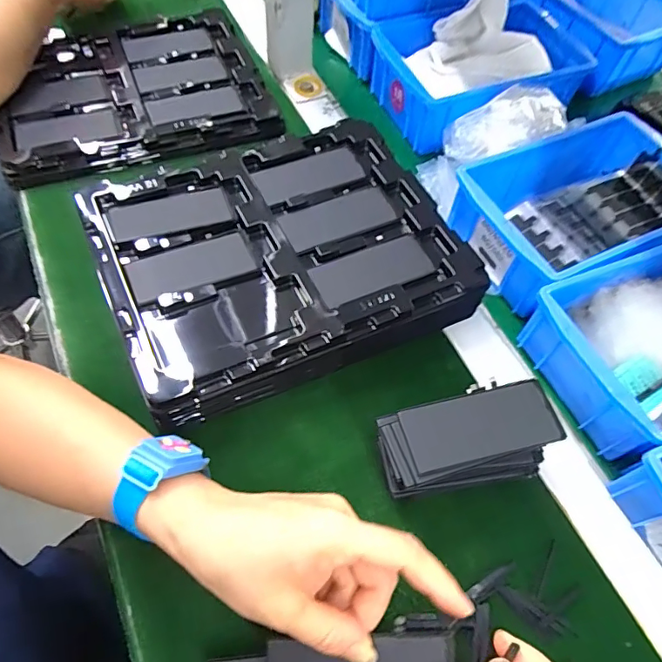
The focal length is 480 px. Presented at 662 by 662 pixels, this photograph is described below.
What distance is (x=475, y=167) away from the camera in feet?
1.45

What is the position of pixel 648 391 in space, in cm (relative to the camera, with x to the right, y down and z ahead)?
(23.6, 4.9, 37.0)

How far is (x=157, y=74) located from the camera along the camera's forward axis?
1.867 ft

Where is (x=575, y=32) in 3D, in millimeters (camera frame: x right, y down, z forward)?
(267, -321, 602)

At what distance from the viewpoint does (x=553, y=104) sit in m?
0.50

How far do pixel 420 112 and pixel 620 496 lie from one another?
1.262ft

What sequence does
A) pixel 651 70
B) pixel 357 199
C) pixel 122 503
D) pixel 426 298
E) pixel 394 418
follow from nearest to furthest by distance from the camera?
1. pixel 122 503
2. pixel 394 418
3. pixel 426 298
4. pixel 357 199
5. pixel 651 70

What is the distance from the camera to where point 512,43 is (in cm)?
56.7

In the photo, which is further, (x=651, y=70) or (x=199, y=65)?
(x=651, y=70)

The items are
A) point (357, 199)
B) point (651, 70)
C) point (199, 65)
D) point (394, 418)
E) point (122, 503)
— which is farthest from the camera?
point (651, 70)

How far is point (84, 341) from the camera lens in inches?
15.41

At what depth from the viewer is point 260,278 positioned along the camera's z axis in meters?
0.39

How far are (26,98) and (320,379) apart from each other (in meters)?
0.42

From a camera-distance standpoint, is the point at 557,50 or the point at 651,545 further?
the point at 557,50

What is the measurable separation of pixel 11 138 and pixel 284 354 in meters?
0.36

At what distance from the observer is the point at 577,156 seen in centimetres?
50.1

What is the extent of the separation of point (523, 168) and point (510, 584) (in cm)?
36.0

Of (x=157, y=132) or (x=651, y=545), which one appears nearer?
(x=651, y=545)

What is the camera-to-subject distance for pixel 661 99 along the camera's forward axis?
58.8 cm

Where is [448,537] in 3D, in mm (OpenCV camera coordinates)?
(79, 142, 316)

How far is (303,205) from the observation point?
435mm

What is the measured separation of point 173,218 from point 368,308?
17.9cm
